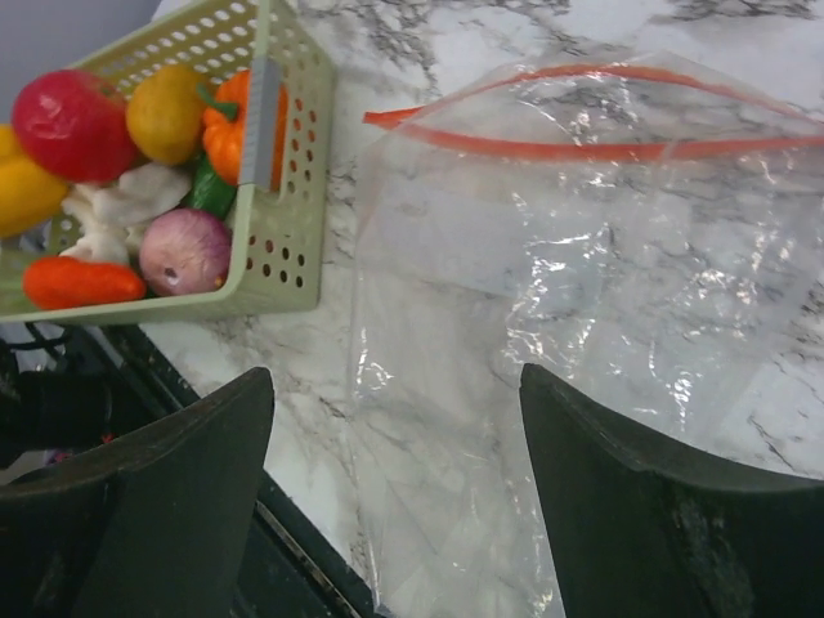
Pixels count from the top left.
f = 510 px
I need to move sideways to line up with the basket at x=222, y=37, and the move is 0.130 metres to the left.
Depth-wise, along the approach, the basket at x=222, y=37 lies in front of the fingers by 0.302 metres.
